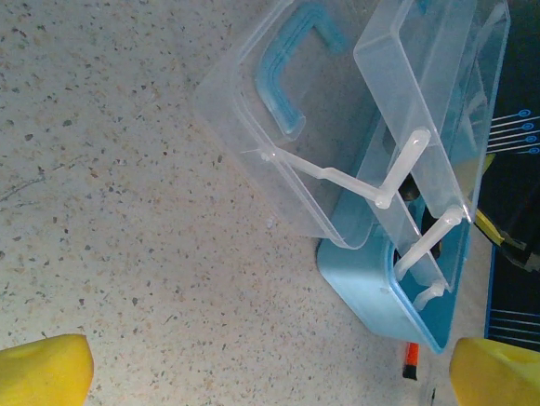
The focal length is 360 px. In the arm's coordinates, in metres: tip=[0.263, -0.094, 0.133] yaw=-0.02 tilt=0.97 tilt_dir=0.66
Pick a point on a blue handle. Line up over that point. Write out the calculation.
Blue handle: pixel (311, 14)
Going straight down, the gripper lands at: (82, 305)
Gap right in the image ≈ 0.176 m
Gap up in the image ≈ 0.233 m
Image right, in the arm's axes = (cos(yaw), sin(yaw)) = (cos(-0.02), sin(-0.02)) = (1.000, -0.020)
Image up, in the arm's axes = (-sin(yaw), cos(yaw)) = (0.020, 1.000)
Move = gap right * image right + gap up * image up = 0.176 * (1.000, -0.020) + 0.233 * (0.020, 1.000) = (0.181, 0.229) m
Target = tip + move = (0.263, -0.094) + (0.181, 0.229) = (0.444, 0.135) m
Distance to move = sqrt(0.181^2 + 0.229^2) = 0.292 m
Lined up already (within 0.02 m)? 0.292 >= 0.02, so no
